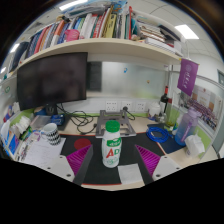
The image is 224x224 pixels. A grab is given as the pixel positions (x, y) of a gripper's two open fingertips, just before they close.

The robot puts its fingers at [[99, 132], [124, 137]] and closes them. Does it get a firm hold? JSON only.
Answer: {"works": true}

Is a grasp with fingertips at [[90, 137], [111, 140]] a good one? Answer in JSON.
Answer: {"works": false, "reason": "slips"}

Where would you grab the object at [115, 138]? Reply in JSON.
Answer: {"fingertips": [[100, 133], [123, 134]]}

